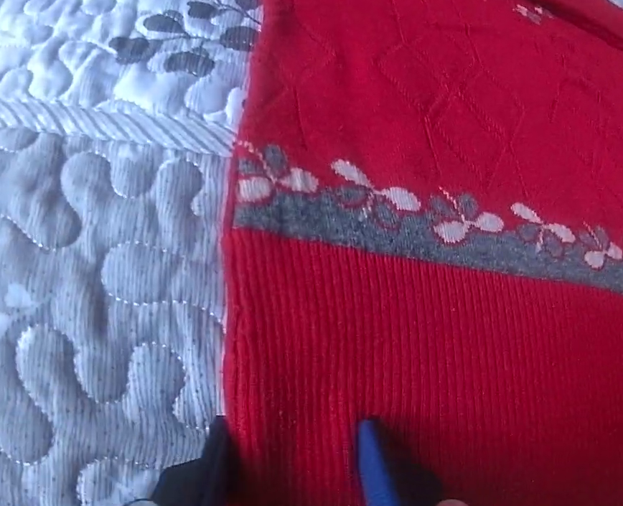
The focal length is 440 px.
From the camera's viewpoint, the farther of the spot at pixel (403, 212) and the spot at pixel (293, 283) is the spot at pixel (403, 212).
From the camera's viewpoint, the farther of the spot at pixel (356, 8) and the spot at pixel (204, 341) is the spot at pixel (356, 8).
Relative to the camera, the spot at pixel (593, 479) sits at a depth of 130 millimeters.
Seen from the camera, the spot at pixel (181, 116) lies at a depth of 159 millimeters.
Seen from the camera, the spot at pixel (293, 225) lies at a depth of 143 millimeters.
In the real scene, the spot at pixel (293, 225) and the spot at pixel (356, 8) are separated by 154 millimeters, point to point.
